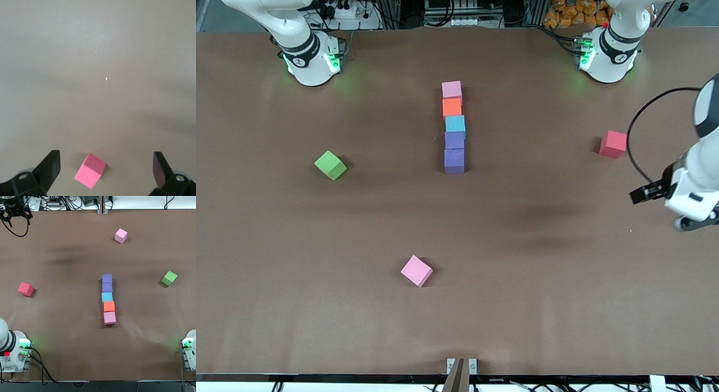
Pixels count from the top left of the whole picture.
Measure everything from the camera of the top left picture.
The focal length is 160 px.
Find the offset of the red cube near (90, 170) from the fingertip point, expressed in the gripper frame. Answer in a sentence.
In the end effector's own frame, reaching the red cube near (90, 170) takes a move of 6.4 cm to the left, 16.2 cm down and 26.6 cm forward.
